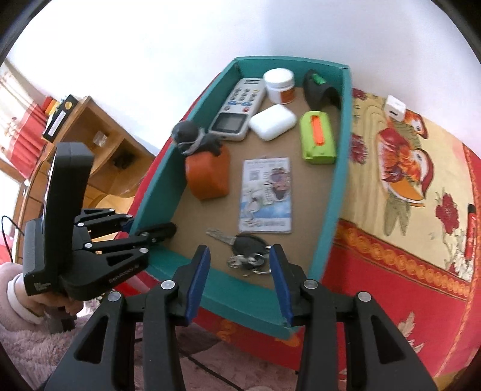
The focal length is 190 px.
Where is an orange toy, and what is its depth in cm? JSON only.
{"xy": [206, 170], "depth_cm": 18.3}
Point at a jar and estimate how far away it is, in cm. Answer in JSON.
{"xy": [279, 79], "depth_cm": 20.6}
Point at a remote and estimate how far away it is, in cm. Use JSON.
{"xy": [229, 124], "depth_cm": 23.5}
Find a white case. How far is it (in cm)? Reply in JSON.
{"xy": [276, 120], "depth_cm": 21.0}
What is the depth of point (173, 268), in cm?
16.3
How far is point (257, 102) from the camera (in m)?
0.239
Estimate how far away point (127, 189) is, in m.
1.196
